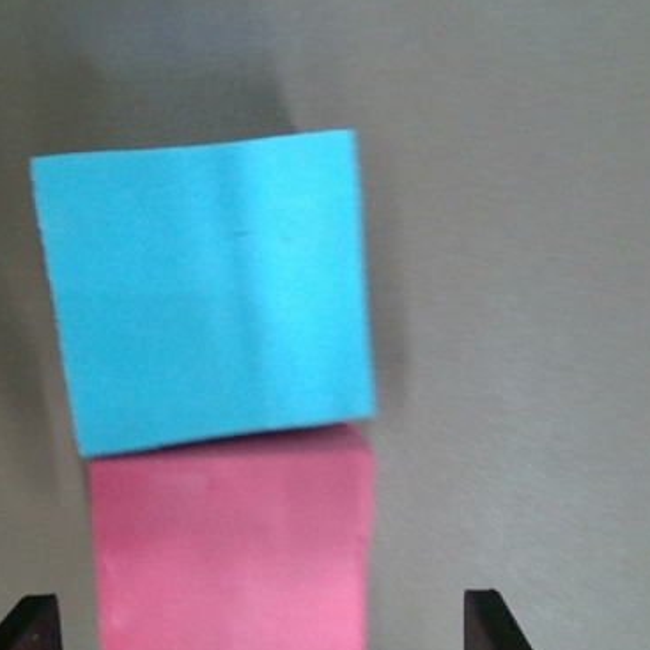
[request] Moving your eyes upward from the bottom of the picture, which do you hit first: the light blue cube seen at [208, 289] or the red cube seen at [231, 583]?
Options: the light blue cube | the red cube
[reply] the red cube
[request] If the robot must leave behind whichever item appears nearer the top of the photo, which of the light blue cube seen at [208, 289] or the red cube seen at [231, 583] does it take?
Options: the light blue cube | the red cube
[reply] the red cube
